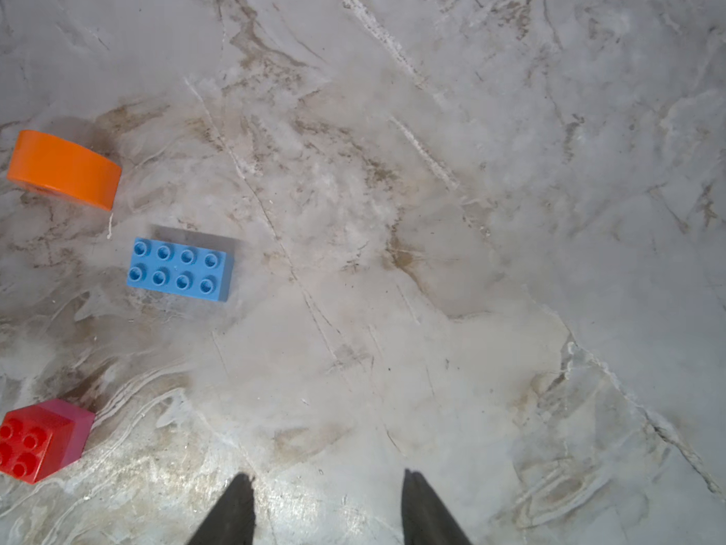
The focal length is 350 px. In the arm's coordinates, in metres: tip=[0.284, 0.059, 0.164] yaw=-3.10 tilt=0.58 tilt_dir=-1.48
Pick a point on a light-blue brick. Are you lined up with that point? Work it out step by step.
Light-blue brick: at (177, 269)
Where the gripper would land: (339, 395)
Gap right in the image: about -0.110 m
Gap up in the image: about 0.080 m
Image right, in the arm's axes = (cos(yaw), sin(yaw)) = (cos(-3.10), sin(-3.10)) = (-0.999, -0.042)
Image up, in the arm's axes = (-sin(yaw), cos(yaw)) = (0.042, -0.999)
Move = gap right * image right + gap up * image up = -0.110 * (-0.999, -0.042) + 0.080 * (0.042, -0.999) = (0.113, -0.075) m
Target = tip + move = (0.284, 0.059) + (0.113, -0.075) = (0.397, -0.016) m
Length of the move = sqrt(0.113^2 + (-0.075)^2) = 0.136 m
Lined up (within 0.02 m)? 0.136 >= 0.02, so no
